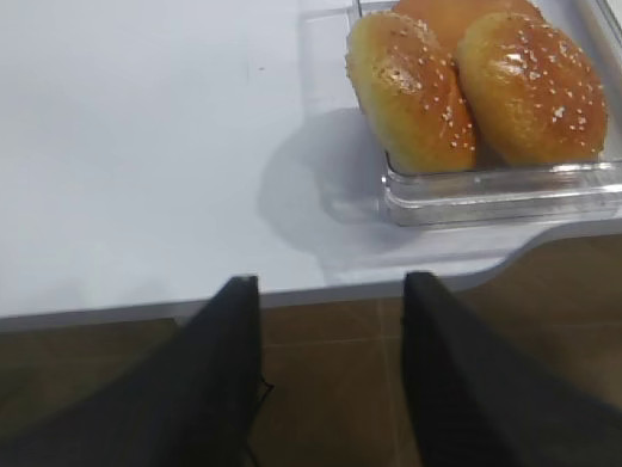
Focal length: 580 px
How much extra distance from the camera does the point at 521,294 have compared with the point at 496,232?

0.862 meters behind.

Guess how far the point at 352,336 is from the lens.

Roughly 1.126 meters from the viewpoint.

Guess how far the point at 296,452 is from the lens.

Roughly 1.032 meters from the viewpoint.

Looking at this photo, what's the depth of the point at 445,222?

It's about 0.286 meters away.

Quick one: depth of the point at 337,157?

About 0.318 meters.

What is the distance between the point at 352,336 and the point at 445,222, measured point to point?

0.864 meters or so.

